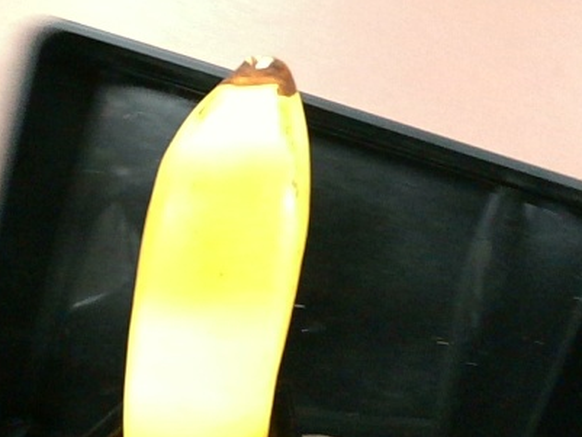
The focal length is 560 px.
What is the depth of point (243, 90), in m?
0.12
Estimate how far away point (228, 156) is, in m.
0.11
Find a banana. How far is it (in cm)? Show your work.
Pixel: (216, 282)
Endpoints: (134, 290), (291, 314)
Size in pixels = √((291 - 134)² + (314 - 290)²) = 159 px
Real size ≈ 3.3 cm
Depth = focal length · real size / size in pixels = 560 · 3.3 / 159 = 11.6 cm
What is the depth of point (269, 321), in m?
0.11
